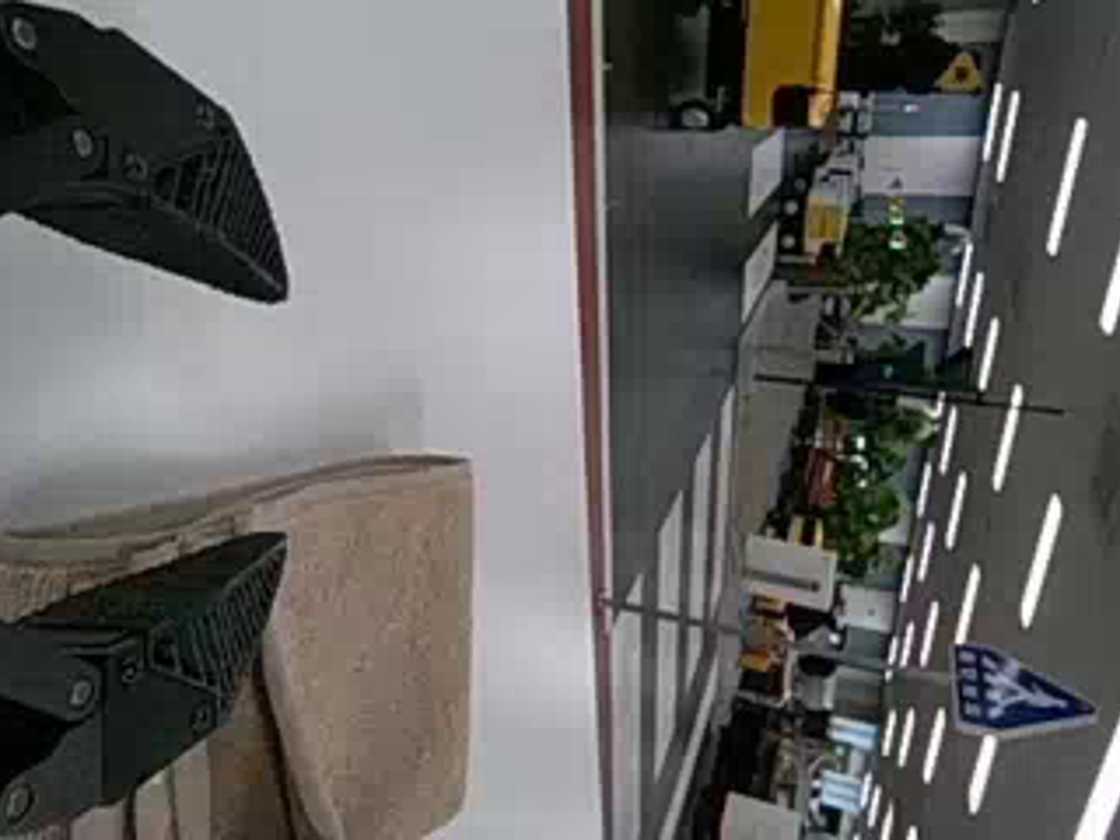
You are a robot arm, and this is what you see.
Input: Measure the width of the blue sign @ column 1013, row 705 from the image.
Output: approximately 442 mm
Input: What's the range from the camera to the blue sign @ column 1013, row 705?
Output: approximately 2837 mm
